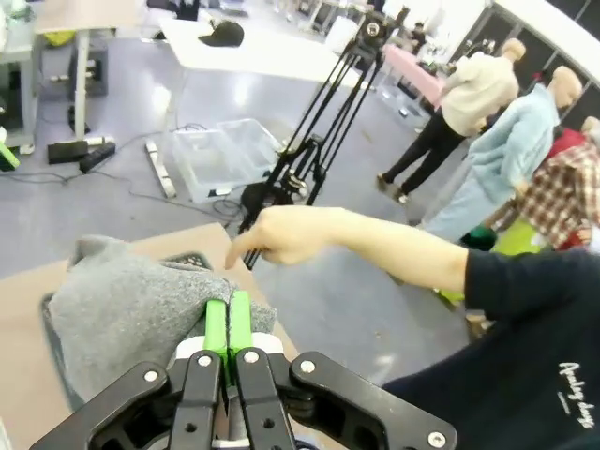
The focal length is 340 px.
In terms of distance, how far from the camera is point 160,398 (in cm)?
8.2

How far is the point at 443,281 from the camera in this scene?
0.422 metres

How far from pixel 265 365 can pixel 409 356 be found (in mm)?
1761

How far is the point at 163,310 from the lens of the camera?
140 millimetres

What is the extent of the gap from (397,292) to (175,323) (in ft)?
6.263

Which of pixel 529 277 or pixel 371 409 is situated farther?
pixel 529 277

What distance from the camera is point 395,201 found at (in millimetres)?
2496

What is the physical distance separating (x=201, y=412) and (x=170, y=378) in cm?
1.8

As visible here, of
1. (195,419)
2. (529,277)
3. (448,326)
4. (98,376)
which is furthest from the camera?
(448,326)

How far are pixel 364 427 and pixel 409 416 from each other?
0.041ft

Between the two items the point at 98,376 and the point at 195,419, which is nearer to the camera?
the point at 195,419

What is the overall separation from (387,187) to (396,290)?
962mm

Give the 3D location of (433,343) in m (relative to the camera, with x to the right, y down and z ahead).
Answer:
(0.735, 0.629, 1.733)

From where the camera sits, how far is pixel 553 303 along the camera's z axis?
380 mm

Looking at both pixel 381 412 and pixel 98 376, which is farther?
pixel 98 376

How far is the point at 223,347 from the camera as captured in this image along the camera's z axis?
0.350 ft

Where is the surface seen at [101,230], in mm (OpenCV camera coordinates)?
(-988, -3, 1483)

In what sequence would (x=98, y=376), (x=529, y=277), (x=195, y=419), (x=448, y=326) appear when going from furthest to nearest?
1. (x=448, y=326)
2. (x=529, y=277)
3. (x=98, y=376)
4. (x=195, y=419)

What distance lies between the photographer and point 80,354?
0.455 feet

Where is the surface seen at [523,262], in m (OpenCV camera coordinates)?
(0.304, 0.043, 0.397)

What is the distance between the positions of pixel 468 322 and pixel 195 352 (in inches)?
85.51

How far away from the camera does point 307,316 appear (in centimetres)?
164.9

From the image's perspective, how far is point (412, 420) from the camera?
0.075 m
